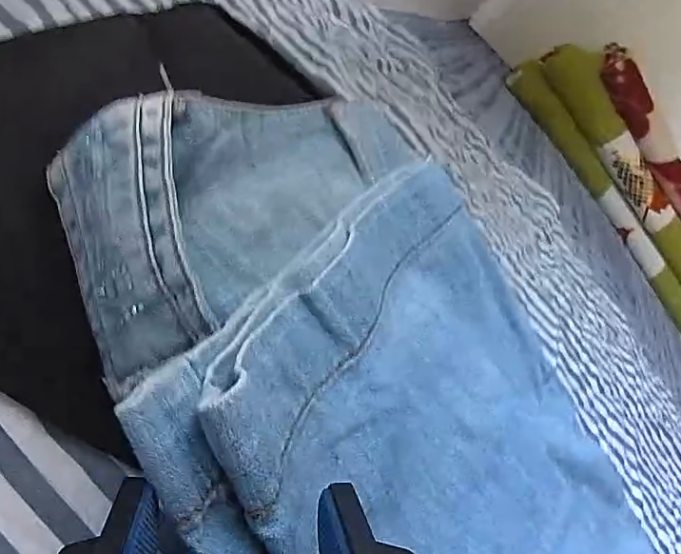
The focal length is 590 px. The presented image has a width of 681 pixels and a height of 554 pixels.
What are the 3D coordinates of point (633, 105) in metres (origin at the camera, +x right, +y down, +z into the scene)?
(0.682, -0.398, 1.197)

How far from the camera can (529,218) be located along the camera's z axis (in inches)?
26.76

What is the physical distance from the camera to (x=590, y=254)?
2.954 feet

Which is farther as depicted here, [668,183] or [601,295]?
[668,183]

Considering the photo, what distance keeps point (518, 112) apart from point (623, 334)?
663 millimetres

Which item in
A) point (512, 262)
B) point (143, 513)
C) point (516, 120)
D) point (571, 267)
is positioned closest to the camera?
point (143, 513)

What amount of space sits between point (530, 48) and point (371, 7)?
3.386 feet

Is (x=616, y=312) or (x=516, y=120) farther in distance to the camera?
(x=516, y=120)

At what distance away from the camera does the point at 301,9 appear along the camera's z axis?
563mm

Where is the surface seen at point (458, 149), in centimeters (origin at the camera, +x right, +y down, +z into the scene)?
(13.3, -14.0, 63.4)

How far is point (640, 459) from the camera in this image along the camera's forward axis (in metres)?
0.54

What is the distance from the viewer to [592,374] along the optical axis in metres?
0.55

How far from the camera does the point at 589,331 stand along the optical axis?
2.017ft

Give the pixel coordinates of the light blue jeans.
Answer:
[330,301]

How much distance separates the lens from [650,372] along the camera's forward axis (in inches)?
28.84

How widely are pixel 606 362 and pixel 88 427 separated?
0.58 m

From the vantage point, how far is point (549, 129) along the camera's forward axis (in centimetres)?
130.4

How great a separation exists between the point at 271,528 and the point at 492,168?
624 mm
